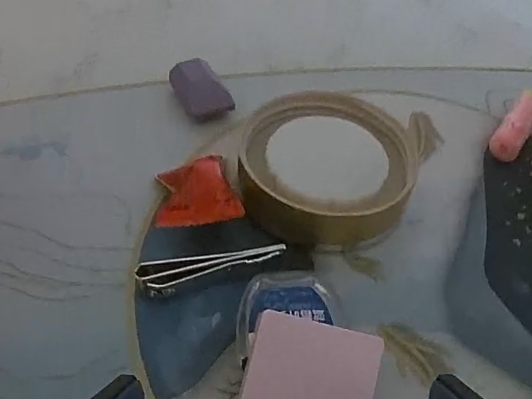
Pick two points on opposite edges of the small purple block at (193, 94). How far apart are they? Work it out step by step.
Physical span: about 2.4 cm
Edges: (178, 105), (218, 78)
Span in pixels = sqrt((218 - 178)^2 + (105 - 78)^2) = 48 px
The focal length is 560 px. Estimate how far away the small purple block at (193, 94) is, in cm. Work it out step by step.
Depth = focal length * physical span / span in pixels = 560 * 2.4 / 48 = 28.0 cm
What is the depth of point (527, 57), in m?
0.343
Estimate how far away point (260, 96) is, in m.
0.286
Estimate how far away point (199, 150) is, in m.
0.258
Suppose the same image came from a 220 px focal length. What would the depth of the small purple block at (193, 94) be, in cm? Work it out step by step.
Depth = focal length * physical span / span in pixels = 220 * 2.4 / 48 = 11.0 cm
